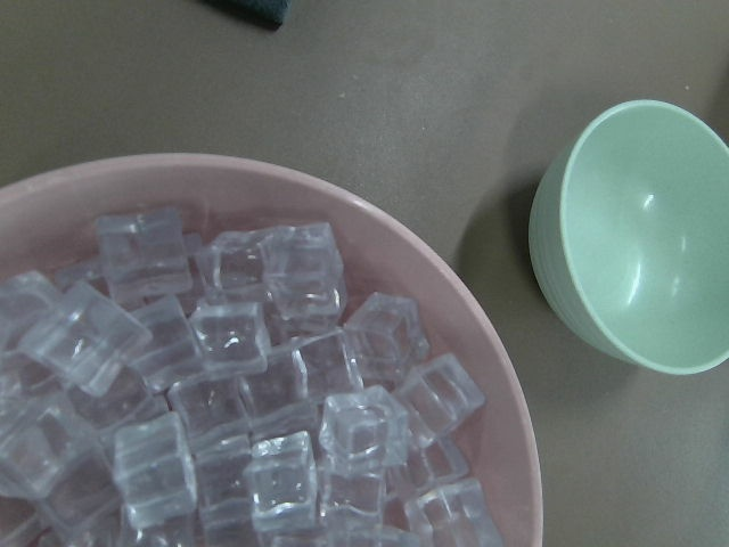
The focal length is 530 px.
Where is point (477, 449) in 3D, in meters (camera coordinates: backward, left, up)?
(-0.185, -0.039, -0.063)

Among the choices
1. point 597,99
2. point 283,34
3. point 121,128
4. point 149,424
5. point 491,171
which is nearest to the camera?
point 149,424

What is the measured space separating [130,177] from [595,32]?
0.311 meters

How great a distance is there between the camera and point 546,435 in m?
0.283

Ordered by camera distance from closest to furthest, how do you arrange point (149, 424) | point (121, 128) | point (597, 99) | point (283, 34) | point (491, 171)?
point (149, 424) → point (121, 128) → point (283, 34) → point (491, 171) → point (597, 99)

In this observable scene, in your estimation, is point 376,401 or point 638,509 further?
point 638,509

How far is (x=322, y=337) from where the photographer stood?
7.18 inches

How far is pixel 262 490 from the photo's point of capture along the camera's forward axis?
0.175 m

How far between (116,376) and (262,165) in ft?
0.256

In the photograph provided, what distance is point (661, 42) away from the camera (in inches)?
13.89

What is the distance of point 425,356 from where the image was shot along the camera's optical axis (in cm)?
18.6

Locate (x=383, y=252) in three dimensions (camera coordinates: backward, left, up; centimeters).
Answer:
(-16.9, -0.6, 0.6)

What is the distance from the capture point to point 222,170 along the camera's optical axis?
14.3cm

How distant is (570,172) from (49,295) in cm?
20.8

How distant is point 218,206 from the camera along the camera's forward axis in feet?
0.537

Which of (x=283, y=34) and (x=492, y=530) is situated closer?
(x=492, y=530)

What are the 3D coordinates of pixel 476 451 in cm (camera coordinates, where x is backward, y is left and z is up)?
(-18.6, -3.9, -6.4)

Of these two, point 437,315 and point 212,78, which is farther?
point 212,78

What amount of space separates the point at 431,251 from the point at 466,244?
0.125 m

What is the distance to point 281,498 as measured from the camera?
17.5 cm

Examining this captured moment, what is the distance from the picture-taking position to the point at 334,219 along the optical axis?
0.536ft

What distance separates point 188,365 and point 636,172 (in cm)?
26.4

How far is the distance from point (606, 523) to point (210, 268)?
258 millimetres
